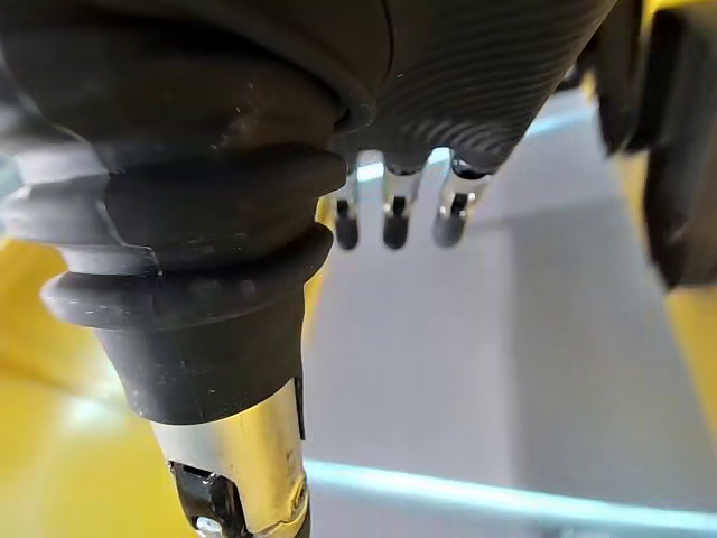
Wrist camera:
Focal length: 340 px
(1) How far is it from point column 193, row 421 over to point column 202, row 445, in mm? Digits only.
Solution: 7
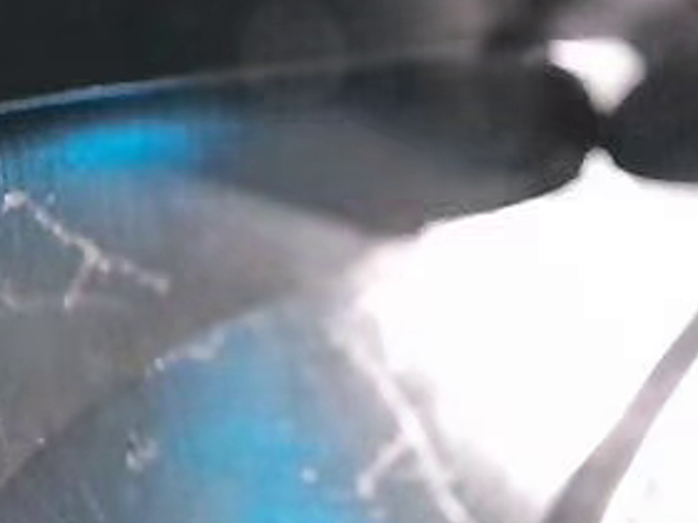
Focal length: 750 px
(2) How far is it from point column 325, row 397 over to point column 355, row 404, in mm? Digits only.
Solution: 4
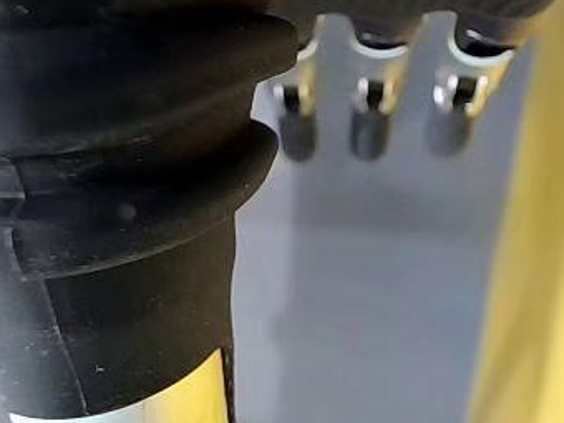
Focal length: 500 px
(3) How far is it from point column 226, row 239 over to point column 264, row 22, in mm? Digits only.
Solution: 30
